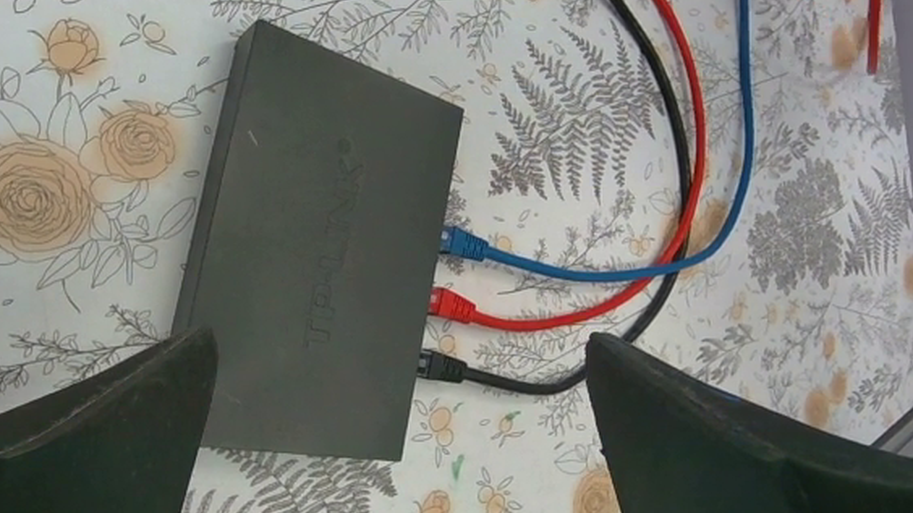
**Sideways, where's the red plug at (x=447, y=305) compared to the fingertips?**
2 cm right.

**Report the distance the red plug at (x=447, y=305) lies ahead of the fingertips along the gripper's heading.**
9 cm.

